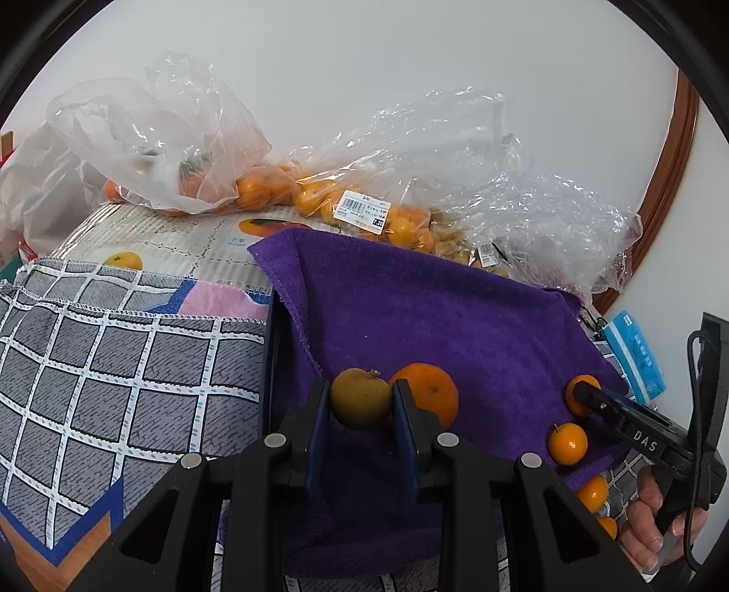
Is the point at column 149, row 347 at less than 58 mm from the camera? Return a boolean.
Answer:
false
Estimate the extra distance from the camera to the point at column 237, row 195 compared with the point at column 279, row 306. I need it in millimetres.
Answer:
100
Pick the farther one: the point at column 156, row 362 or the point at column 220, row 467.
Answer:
point at column 156, row 362
